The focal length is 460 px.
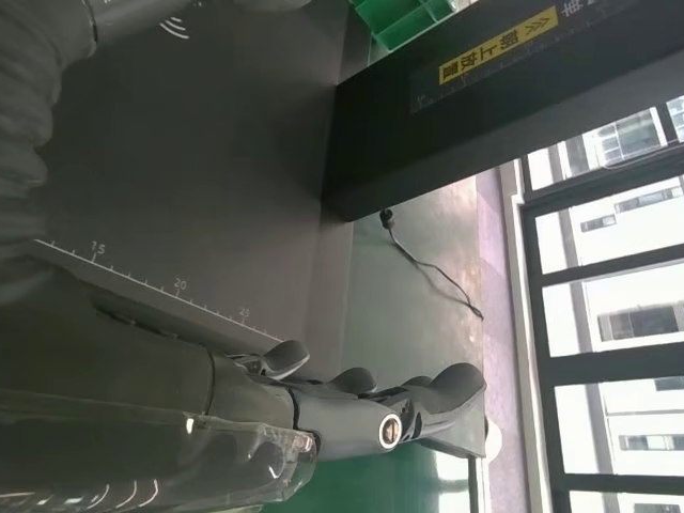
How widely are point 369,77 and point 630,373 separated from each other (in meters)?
2.637

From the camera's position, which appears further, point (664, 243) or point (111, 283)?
point (664, 243)

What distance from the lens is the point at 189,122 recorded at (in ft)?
0.995

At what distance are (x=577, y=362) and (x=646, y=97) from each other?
2.705 metres

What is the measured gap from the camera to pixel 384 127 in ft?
1.242

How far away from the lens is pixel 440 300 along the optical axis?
22.99 inches

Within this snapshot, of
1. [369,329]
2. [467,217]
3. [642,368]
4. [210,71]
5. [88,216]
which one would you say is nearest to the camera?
[88,216]

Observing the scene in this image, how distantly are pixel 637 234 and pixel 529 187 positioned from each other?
2.479ft

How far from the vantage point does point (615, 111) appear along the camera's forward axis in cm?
27.1

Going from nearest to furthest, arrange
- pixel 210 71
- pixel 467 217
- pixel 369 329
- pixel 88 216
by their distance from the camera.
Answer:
1. pixel 88 216
2. pixel 210 71
3. pixel 369 329
4. pixel 467 217

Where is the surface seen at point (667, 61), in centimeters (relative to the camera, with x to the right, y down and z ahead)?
(17.7, -10.6, 24.2)

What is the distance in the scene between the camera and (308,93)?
1.377 feet

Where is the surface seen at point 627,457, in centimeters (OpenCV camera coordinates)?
(147.3, 103.9, 228.0)

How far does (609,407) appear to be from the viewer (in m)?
2.421

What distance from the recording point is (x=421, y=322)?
1.746 feet

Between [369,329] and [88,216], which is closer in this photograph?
[88,216]

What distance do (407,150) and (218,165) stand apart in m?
0.138

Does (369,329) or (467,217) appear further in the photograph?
(467,217)

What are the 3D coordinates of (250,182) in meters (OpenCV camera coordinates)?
(-0.065, -0.053, 0.333)

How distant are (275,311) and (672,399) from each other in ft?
8.836

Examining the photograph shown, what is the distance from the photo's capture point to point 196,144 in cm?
30.2

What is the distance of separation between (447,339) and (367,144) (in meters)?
0.296

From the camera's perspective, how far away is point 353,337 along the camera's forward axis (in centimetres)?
42.4
